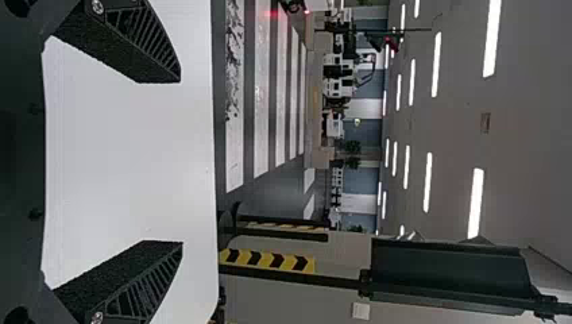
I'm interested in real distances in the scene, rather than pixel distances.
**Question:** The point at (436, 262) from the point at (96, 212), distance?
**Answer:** A straight line from the point at (436, 262) to the point at (96, 212) would be 154.1 centimeters long.

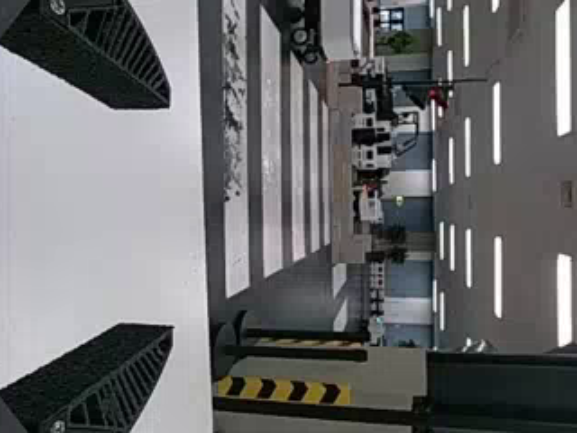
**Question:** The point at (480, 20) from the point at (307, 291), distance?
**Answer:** A straight line from the point at (480, 20) to the point at (307, 291) would be 584.5 centimeters long.

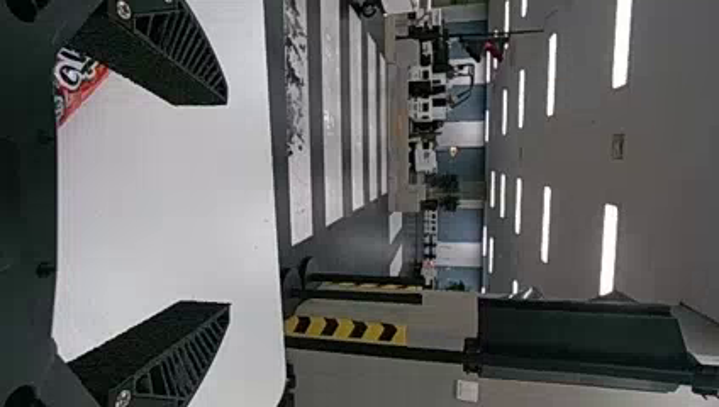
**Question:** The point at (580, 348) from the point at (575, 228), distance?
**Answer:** A straight line from the point at (580, 348) to the point at (575, 228) would be 379.9 centimeters long.

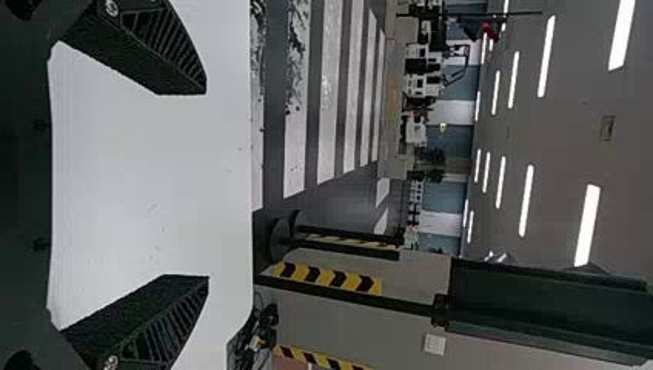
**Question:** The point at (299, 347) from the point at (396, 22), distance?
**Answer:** A straight line from the point at (299, 347) to the point at (396, 22) would be 570.6 centimeters long.

